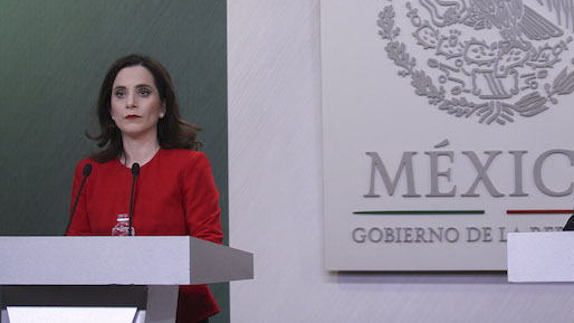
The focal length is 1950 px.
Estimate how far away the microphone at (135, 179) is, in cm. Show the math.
Edges: (136, 162), (132, 235)
True size parallel to the image plane ~ 21.9 cm
Size in pixels = sqrt((136 - 132)**2 + (235 - 162)**2) = 73 px
Distance from the camera = focal length * true size / size in pixels = 1950 * 21.9 / 73 = 585.0 cm
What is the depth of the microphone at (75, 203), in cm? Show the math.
Edges: (90, 163), (63, 234)
True size parallel to the image plane ~ 23.1 cm
Size in pixels = sqrt((90 - 63)**2 + (234 - 163)**2) = 76 px
Distance from the camera = focal length * true size / size in pixels = 1950 * 23.1 / 76 = 592.7 cm
